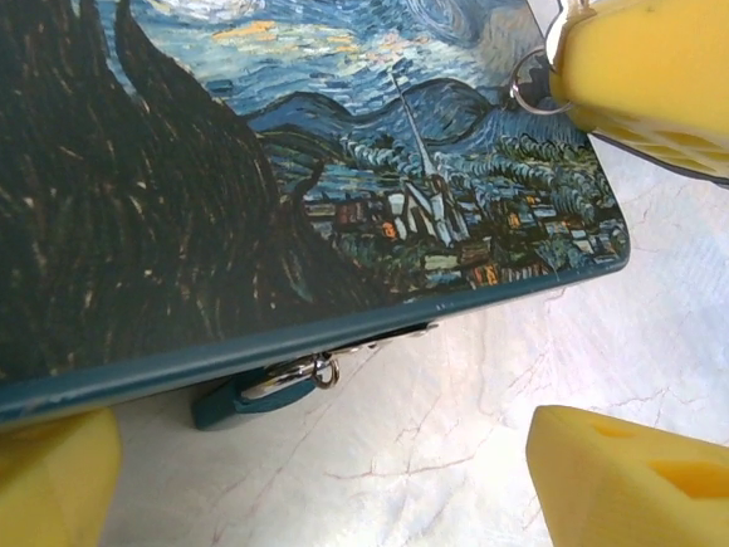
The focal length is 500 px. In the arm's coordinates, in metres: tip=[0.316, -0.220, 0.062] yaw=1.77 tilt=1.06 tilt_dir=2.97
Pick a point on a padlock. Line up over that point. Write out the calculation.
Padlock: pixel (236, 397)
Spot straight below the gripper: (228, 454)
Offset right in the image ≈ -0.003 m
Offset up in the image ≈ 0.012 m
Image right, in the arm's axes = (cos(yaw), sin(yaw)) = (cos(1.77), sin(1.77)) = (-0.198, 0.980)
Image up, in the arm's axes = (-sin(yaw), cos(yaw)) = (-0.980, -0.198)
Move = offset right * image right + offset up * image up = -0.003 * (-0.198, 0.980) + 0.012 * (-0.980, -0.198) = (-0.011, -0.005) m
Goal = tip + move = (0.316, -0.220) + (-0.011, -0.005) = (0.305, -0.225) m
Length of the move = sqrt((-0.011)^2 + (-0.005)^2) = 0.012 m
Already lined up (within 0.02 m)? 0.012 < 0.02, so yes
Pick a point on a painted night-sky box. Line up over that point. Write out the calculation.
Painted night-sky box: pixel (239, 132)
Spot straight below the gripper: (228, 454)
Offset right in the image ≈ -0.034 m, after correcting for the viewing angle (in raw pixels, the point is right of the landing spot)
Offset up in the image ≈ 0.035 m
Image right, in the arm's axes = (cos(yaw), sin(yaw)) = (cos(1.77), sin(1.77)) = (-0.198, 0.980)
Image up, in the arm's axes = (-sin(yaw), cos(yaw)) = (-0.980, -0.198)
Move = offset right * image right + offset up * image up = -0.034 * (-0.198, 0.980) + 0.035 * (-0.980, -0.198) = (-0.028, -0.040) m
Goal = tip + move = (0.316, -0.220) + (-0.028, -0.040) = (0.288, -0.260) m
Length of the move = sqrt((-0.028)^2 + (-0.040)^2) = 0.049 m
Already lined up (within 0.02 m)? 0.049 >= 0.02, so no
